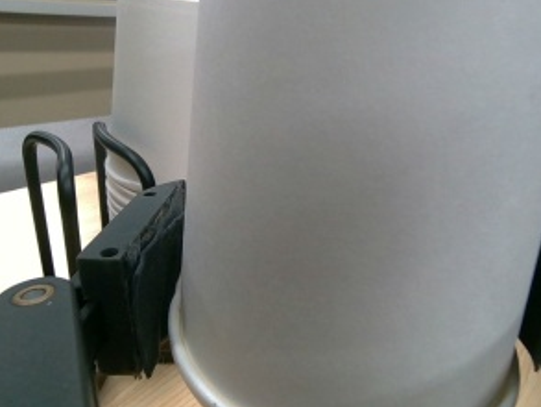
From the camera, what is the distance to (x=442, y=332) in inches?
2.33

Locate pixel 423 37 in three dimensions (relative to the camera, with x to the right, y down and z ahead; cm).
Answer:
(1.8, -2.0, 4.7)

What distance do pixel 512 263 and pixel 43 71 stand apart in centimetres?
152.9

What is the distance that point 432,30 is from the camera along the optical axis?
0.153ft

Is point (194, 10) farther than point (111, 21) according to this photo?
No

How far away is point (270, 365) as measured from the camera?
0.064 m

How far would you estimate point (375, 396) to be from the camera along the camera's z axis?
0.061 metres

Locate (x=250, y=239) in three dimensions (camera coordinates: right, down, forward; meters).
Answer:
(-0.003, 0.005, 0.060)

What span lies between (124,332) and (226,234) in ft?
0.096

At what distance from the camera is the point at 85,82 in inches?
55.54

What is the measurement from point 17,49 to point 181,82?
1.343 m

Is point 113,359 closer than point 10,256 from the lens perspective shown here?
Yes

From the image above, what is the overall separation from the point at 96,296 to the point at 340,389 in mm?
44

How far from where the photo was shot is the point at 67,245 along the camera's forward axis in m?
0.184

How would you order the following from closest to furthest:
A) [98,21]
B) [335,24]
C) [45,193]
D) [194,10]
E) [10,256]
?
[335,24]
[194,10]
[10,256]
[45,193]
[98,21]

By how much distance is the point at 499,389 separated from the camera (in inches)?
2.75

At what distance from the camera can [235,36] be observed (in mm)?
56

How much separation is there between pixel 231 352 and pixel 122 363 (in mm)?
24

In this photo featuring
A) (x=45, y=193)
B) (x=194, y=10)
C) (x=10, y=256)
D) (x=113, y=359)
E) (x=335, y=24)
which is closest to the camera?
(x=335, y=24)

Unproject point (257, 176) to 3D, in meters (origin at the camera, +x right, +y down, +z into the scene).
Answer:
(-0.002, -0.004, 0.057)

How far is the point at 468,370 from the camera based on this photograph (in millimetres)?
63

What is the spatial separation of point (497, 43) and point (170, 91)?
0.162m
